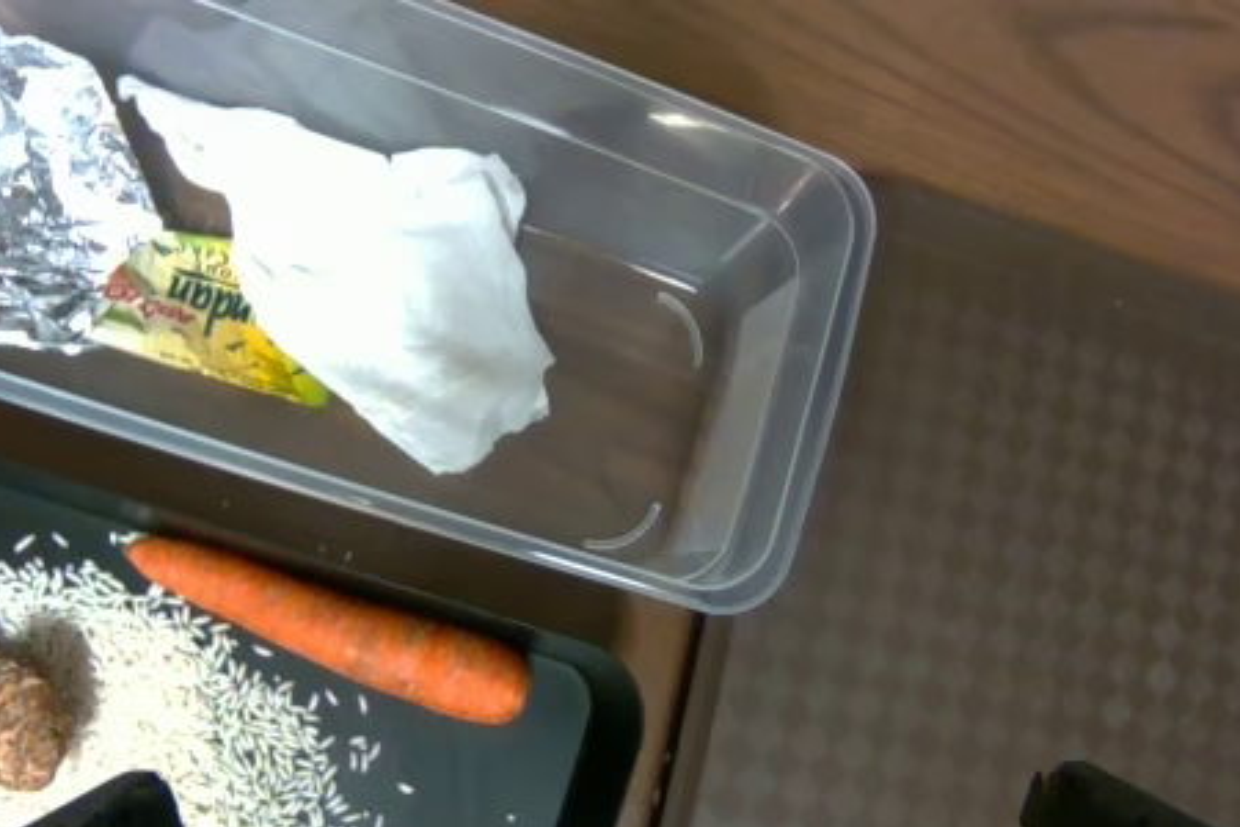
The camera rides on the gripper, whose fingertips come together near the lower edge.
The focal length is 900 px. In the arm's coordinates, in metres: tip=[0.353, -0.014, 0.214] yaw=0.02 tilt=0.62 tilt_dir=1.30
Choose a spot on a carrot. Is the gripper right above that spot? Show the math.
Carrot: pixel (420, 660)
Where the gripper would land: (481, 681)
Error right in the picture ≈ -0.020 m
Error up in the picture ≈ 0.007 m
Picture right, in the arm's axes = (cos(yaw), sin(yaw)) = (cos(0.02), sin(0.02)) = (1.000, 0.020)
Picture up, in the arm's axes = (-sin(yaw), cos(yaw)) = (-0.020, 1.000)
Move = error right * picture right + error up * picture up = -0.020 * (1.000, 0.020) + 0.007 * (-0.020, 1.000) = (-0.020, 0.007) m
New position = tip + move = (0.353, -0.014) + (-0.020, 0.007) = (0.333, -0.007) m
Length of the move = sqrt((-0.020)^2 + 0.007^2) = 0.021 m
Lined up (within 0.02 m)? 0.021 >= 0.02, so no
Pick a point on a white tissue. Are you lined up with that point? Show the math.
White tissue: pixel (384, 279)
Where the gripper would land: (481, 681)
Error right in the picture ≈ -0.035 m
Error up in the picture ≈ 0.129 m
Picture right, in the arm's axes = (cos(yaw), sin(yaw)) = (cos(0.02), sin(0.02)) = (1.000, 0.020)
Picture up, in the arm's axes = (-sin(yaw), cos(yaw)) = (-0.020, 1.000)
Move = error right * picture right + error up * picture up = -0.035 * (1.000, 0.020) + 0.129 * (-0.020, 1.000) = (-0.038, 0.128) m
New position = tip + move = (0.353, -0.014) + (-0.038, 0.128) = (0.315, 0.114) m
Length of the move = sqrt((-0.038)^2 + 0.128^2) = 0.134 m
Lined up (within 0.02 m)? 0.134 >= 0.02, so no
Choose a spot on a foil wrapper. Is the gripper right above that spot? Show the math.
Foil wrapper: pixel (39, 216)
Where the gripper would land: (481, 681)
Error right in the picture ≈ -0.144 m
Error up in the picture ≈ 0.145 m
Picture right, in the arm's axes = (cos(yaw), sin(yaw)) = (cos(0.02), sin(0.02)) = (1.000, 0.020)
Picture up, in the arm's axes = (-sin(yaw), cos(yaw)) = (-0.020, 1.000)
Move = error right * picture right + error up * picture up = -0.144 * (1.000, 0.020) + 0.145 * (-0.020, 1.000) = (-0.147, 0.142) m
New position = tip + move = (0.353, -0.014) + (-0.147, 0.142) = (0.206, 0.128) m
Length of the move = sqrt((-0.147)^2 + 0.142^2) = 0.204 m
Lined up (within 0.02 m)? 0.204 >= 0.02, so no
